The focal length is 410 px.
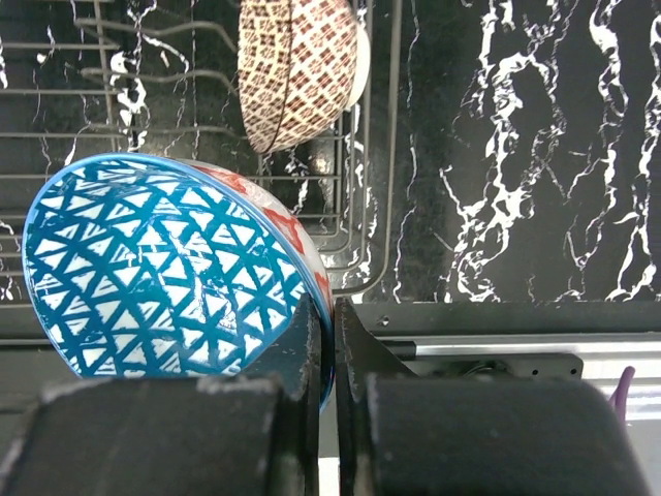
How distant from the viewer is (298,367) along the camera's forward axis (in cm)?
8.4

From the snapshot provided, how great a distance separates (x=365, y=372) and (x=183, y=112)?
11.90 inches

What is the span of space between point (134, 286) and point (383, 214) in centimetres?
22.5

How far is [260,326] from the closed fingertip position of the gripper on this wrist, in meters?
0.044

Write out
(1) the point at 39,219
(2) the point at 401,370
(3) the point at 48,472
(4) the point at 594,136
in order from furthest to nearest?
(4) the point at 594,136, (1) the point at 39,219, (2) the point at 401,370, (3) the point at 48,472

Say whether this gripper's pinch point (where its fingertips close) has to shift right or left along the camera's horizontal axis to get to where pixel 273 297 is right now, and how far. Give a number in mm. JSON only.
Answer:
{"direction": "left", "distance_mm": 24}

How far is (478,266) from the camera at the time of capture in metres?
0.370

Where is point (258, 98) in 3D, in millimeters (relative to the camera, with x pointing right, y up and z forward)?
(-40, 81, 213)

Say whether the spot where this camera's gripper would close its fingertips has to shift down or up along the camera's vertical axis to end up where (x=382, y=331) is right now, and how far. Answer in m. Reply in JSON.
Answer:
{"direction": "down", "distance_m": 0.055}

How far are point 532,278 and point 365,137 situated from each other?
20.4 centimetres

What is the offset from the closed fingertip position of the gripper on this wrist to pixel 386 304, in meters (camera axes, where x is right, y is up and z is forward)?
(0.050, -0.028, 0.224)

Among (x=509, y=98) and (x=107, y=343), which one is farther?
(x=509, y=98)

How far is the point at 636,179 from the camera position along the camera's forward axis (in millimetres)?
364

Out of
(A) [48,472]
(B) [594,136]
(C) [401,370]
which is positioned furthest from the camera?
(B) [594,136]

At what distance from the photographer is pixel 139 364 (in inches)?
6.85

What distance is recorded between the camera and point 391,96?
330 millimetres

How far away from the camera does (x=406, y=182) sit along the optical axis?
348 millimetres

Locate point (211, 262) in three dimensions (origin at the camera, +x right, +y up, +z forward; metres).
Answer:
(-0.054, -0.005, 0.176)

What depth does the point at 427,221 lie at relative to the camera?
35.7cm

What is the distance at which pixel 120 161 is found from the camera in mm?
126

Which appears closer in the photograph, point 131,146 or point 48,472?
point 48,472

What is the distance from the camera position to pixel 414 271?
0.366 m

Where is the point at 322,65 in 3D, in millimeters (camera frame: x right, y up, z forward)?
(-6, 96, 208)

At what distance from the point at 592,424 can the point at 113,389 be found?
3.9 centimetres

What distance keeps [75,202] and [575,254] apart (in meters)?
0.394

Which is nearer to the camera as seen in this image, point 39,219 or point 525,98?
point 39,219

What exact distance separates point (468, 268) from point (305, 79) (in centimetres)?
23.7
